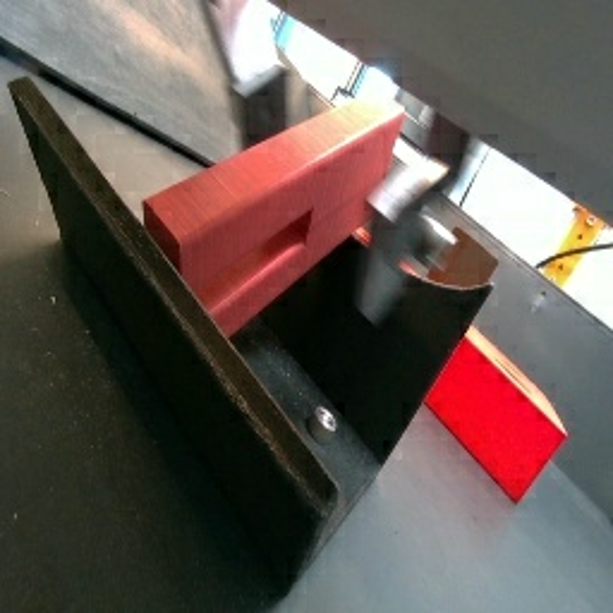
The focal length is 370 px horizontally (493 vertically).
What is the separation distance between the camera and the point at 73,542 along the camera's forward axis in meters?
0.07

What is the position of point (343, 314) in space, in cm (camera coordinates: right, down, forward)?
(1.9, 0.3, 16.1)

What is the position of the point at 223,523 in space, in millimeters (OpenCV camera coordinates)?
(-19, 41, 93)

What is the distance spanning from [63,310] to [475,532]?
0.19 metres

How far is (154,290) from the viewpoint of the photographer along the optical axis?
0.258 ft

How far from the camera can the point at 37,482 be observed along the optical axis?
2.85 inches

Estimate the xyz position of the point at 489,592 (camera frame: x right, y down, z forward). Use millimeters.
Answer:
(78, 88, 152)

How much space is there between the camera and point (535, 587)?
0.599 ft

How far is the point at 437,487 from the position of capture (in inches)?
7.59

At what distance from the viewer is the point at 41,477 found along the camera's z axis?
7.3cm

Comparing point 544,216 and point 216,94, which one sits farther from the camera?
point 544,216

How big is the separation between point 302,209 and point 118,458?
0.07 m

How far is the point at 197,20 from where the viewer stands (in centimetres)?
40.7

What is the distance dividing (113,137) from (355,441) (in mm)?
233

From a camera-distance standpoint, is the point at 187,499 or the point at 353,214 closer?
the point at 187,499

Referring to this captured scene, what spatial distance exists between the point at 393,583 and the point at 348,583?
0.02m

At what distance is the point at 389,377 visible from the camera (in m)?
0.15

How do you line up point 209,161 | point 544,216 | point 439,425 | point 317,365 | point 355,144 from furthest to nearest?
point 544,216 → point 209,161 → point 439,425 → point 317,365 → point 355,144

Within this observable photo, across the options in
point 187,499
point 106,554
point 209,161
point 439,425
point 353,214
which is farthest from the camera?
point 209,161

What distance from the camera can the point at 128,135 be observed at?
0.29 m

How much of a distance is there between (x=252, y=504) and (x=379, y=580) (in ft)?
0.18

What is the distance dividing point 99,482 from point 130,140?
0.26m

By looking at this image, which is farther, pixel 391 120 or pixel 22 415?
pixel 391 120
